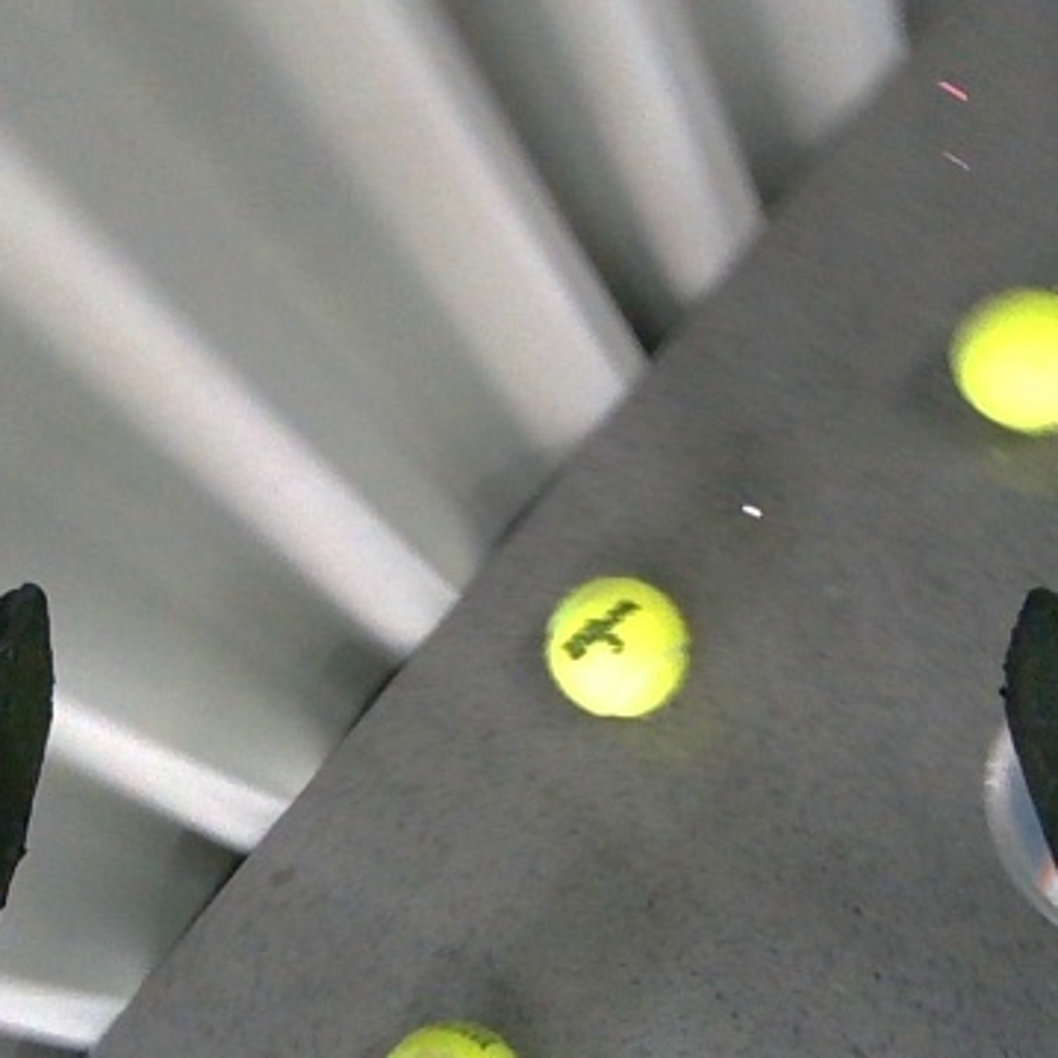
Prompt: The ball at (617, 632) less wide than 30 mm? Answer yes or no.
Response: no

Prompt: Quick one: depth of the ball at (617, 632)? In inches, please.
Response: Looks like 22.7 in.

